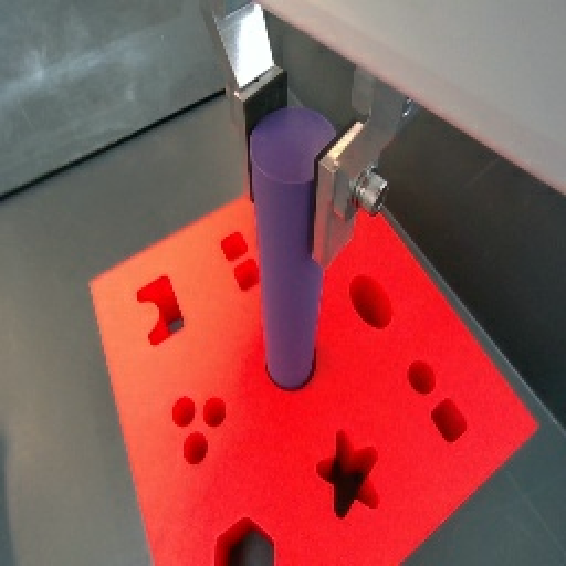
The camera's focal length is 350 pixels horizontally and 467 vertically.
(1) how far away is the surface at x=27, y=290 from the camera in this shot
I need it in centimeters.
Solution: About 33.1 cm.
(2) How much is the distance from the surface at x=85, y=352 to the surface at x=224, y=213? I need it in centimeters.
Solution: Just about 15.3 cm.
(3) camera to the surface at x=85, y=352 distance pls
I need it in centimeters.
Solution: Maybe 30.1 cm.
